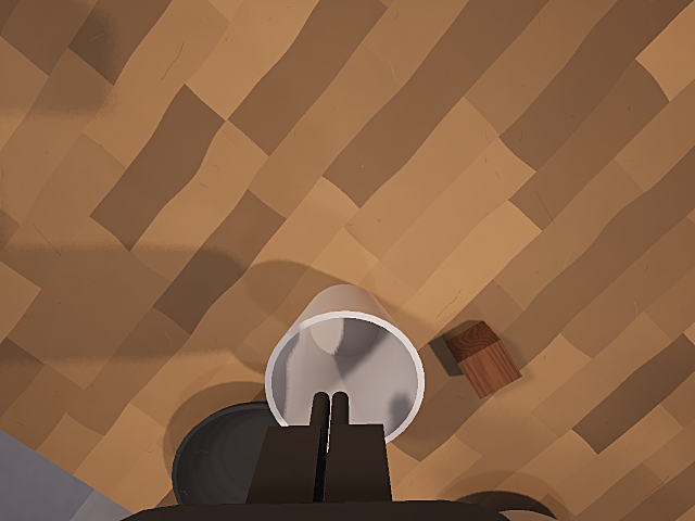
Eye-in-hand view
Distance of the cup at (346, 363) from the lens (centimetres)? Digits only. 24.5
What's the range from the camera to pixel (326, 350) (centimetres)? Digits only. 25.0
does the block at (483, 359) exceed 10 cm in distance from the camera yes
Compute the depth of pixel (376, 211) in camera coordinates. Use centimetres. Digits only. 23.3
